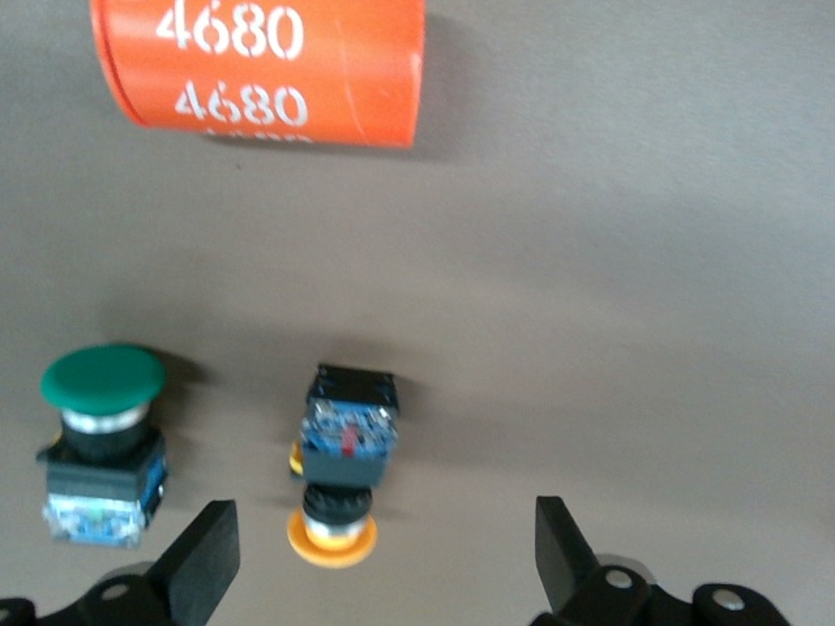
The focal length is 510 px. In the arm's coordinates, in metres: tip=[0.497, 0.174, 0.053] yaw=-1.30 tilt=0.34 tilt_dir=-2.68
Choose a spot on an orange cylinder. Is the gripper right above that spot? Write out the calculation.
Orange cylinder: at (285, 71)
Spot straight below the gripper: (388, 442)
Gap right in the image: about -0.021 m
Gap up in the image: about 0.129 m
Image right, in the arm's axes = (cos(yaw), sin(yaw)) = (cos(-1.30), sin(-1.30)) = (0.267, -0.964)
Image up, in the arm's axes = (-sin(yaw), cos(yaw)) = (0.964, 0.267)
Move = gap right * image right + gap up * image up = -0.021 * (0.267, -0.964) + 0.129 * (0.964, 0.267) = (0.119, 0.055) m
Goal = tip + move = (0.497, 0.174) + (0.119, 0.055) = (0.616, 0.229) m
Distance to move = sqrt(0.119^2 + 0.055^2) = 0.131 m
Lined up (within 0.02 m)? 0.131 >= 0.02, so no
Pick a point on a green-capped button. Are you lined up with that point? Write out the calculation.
Green-capped button: at (99, 378)
Spot straight below the gripper: (388, 442)
Gap right in the image: about -0.104 m
Gap up in the image: about 0.031 m
Image right, in the arm's axes = (cos(yaw), sin(yaw)) = (cos(-1.30), sin(-1.30)) = (0.267, -0.964)
Image up, in the arm's axes = (-sin(yaw), cos(yaw)) = (0.964, 0.267)
Move = gap right * image right + gap up * image up = -0.104 * (0.267, -0.964) + 0.031 * (0.964, 0.267) = (0.002, 0.109) m
Goal = tip + move = (0.497, 0.174) + (0.002, 0.109) = (0.499, 0.283) m
Distance to move = sqrt(0.002^2 + 0.109^2) = 0.109 m
Lined up (within 0.02 m)? 0.109 >= 0.02, so no
